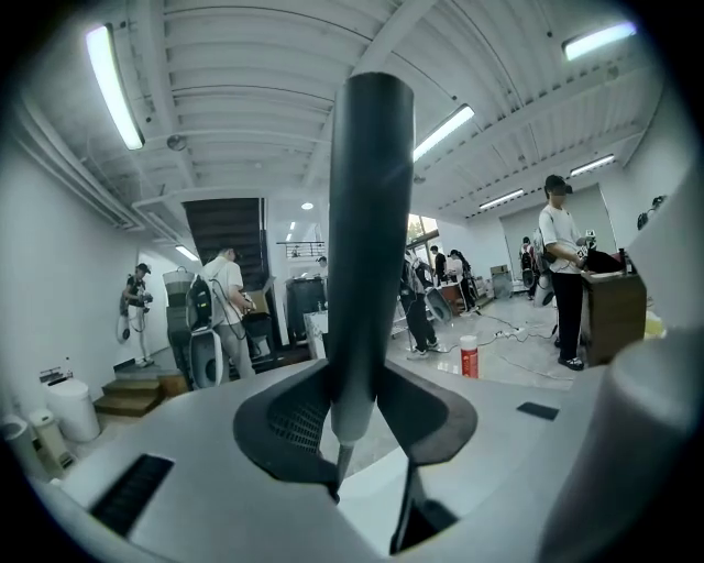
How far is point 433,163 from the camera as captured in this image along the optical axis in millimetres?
2895

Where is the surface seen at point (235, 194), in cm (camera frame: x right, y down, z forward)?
(-208.3, -147.0, 239.4)

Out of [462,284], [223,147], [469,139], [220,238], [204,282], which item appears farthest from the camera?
[462,284]

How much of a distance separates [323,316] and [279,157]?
8.657 ft

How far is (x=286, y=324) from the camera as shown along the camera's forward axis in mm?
2836

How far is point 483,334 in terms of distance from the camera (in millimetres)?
2534

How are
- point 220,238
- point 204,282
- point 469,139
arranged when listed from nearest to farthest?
point 204,282, point 469,139, point 220,238

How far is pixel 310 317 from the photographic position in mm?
2135

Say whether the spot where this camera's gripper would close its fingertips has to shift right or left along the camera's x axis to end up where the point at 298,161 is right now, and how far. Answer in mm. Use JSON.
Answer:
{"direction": "left", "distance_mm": 966}

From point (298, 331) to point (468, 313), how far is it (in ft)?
14.231

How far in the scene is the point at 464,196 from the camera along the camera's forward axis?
4338 millimetres

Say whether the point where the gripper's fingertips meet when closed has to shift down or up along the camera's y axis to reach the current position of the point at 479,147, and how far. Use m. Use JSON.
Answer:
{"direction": "up", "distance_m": 2.614}

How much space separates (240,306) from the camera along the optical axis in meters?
1.457

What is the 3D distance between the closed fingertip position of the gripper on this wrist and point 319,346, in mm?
2207

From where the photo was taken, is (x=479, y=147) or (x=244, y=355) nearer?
(x=244, y=355)

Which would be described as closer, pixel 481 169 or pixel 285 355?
pixel 285 355

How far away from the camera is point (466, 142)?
222.6 centimetres

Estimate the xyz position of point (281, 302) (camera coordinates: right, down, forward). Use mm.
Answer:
(-1277, 449, 2751)

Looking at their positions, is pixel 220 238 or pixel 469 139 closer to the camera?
pixel 469 139

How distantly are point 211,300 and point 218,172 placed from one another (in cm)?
236.9

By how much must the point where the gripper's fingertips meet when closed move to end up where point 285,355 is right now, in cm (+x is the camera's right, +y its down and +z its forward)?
(-107.5, 116.7, 222.8)

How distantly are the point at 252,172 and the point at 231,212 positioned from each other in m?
0.974

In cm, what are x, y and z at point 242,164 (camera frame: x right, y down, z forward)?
(-183.7, -186.3, 212.5)

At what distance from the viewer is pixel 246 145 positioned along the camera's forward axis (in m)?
1.820

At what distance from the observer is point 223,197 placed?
235.2 centimetres

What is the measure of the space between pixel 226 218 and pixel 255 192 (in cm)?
92.3

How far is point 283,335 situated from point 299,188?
8.960ft
